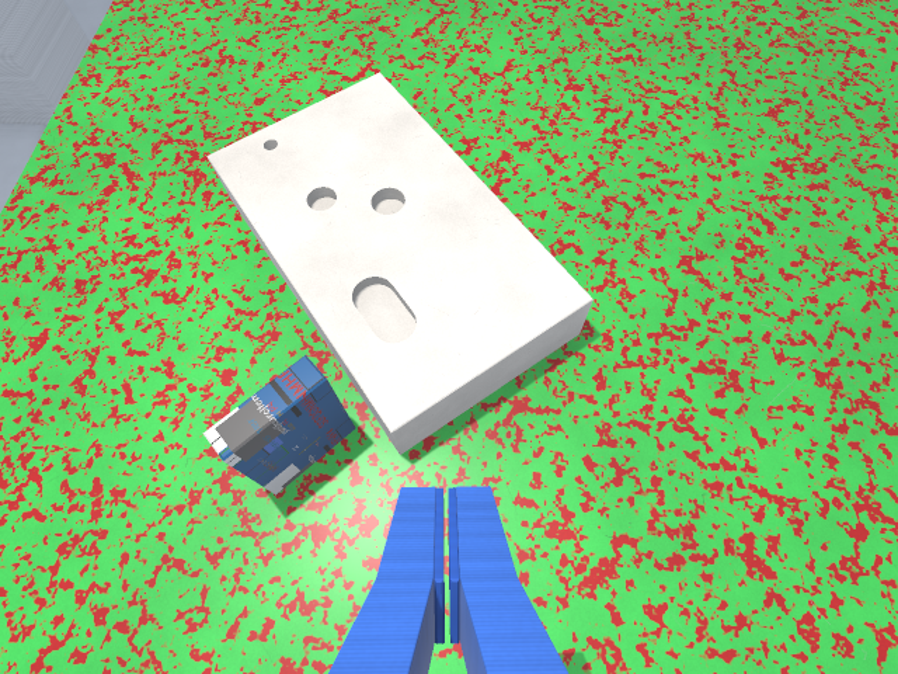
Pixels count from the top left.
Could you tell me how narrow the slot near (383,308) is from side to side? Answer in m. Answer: 0.019 m
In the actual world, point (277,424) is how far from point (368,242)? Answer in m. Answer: 0.098 m
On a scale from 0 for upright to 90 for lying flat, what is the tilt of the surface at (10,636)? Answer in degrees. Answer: 90 deg
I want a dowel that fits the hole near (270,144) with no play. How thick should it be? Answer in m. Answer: 0.007 m
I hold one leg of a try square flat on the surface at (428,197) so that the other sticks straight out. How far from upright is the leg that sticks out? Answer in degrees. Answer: 0 deg
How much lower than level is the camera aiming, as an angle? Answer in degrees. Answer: 64 deg
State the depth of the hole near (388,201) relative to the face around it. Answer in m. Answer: 0.008 m
